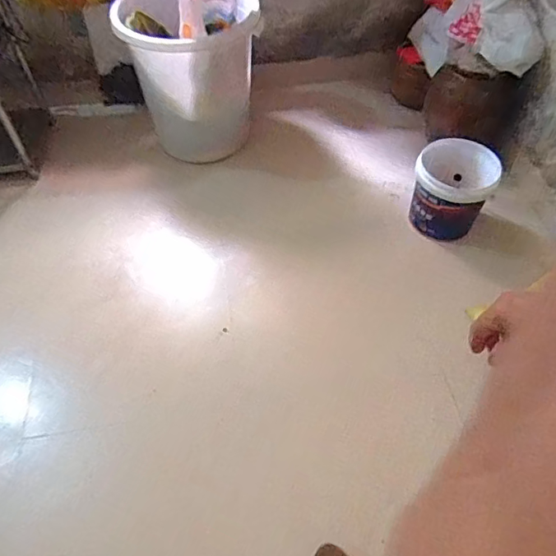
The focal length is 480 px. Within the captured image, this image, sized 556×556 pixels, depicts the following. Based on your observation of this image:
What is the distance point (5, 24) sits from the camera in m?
1.755

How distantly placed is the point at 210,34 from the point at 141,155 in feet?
1.776

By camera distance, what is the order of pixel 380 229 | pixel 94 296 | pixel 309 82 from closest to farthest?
pixel 94 296, pixel 380 229, pixel 309 82

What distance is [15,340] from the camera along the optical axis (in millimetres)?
1532

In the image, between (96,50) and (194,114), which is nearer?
(194,114)

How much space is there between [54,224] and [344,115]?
1.431 meters

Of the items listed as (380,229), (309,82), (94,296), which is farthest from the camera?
(309,82)

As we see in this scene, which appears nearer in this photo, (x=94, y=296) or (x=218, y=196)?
(x=94, y=296)

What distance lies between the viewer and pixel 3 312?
160.1 centimetres

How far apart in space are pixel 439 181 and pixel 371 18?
3.020 ft

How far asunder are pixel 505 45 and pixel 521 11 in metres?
0.104

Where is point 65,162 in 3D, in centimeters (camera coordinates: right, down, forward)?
(-85.0, -46.2, 192.5)

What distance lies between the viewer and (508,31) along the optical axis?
5.141ft

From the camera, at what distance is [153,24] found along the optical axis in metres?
1.639

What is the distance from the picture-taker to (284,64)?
2.204 m

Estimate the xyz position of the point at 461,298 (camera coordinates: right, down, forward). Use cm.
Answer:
(64.5, 7.4, 169.9)

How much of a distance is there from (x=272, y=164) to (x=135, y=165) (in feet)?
1.710

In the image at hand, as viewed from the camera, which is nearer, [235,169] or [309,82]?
[235,169]

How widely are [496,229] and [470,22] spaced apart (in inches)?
27.43

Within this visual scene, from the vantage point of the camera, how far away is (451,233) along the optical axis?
65.30 inches

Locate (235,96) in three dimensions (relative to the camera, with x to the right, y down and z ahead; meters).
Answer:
(-0.147, -0.628, 1.668)

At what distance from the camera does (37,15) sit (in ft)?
5.713

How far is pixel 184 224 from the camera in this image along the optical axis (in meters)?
1.802
